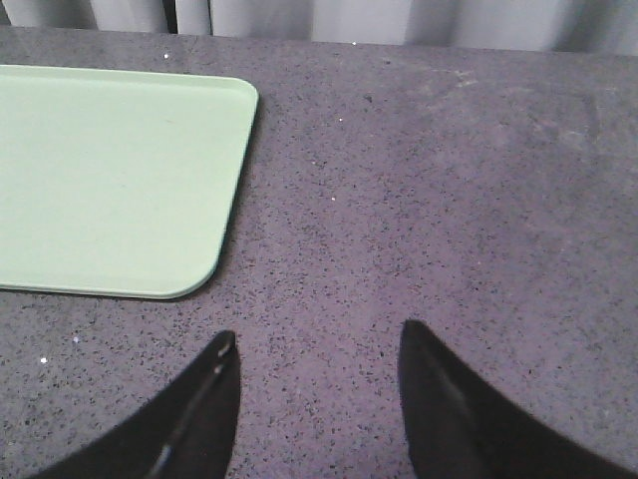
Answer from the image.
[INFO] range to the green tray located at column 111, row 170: 0.425 m.
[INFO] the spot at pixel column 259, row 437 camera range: 0.287 m.
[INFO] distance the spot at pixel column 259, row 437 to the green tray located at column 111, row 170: 0.263 m.
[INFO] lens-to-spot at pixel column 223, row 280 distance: 0.358 m.
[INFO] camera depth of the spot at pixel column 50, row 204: 0.397 m.
